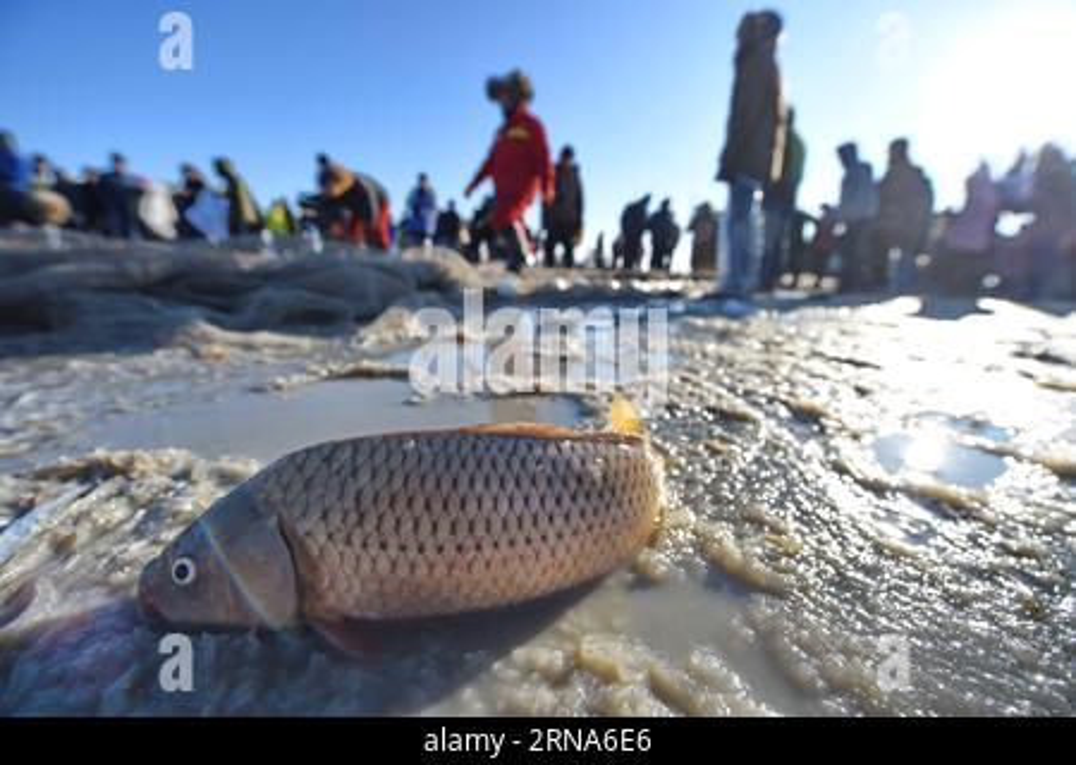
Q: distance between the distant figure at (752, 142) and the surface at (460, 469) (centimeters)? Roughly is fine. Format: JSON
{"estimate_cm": 397}
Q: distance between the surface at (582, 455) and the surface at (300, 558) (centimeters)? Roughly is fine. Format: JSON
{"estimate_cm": 32}
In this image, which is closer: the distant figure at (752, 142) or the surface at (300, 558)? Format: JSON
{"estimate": "surface at (300, 558)"}
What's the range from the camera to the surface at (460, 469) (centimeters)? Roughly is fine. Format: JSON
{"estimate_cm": 71}
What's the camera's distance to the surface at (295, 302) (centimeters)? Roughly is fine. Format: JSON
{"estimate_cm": 292}
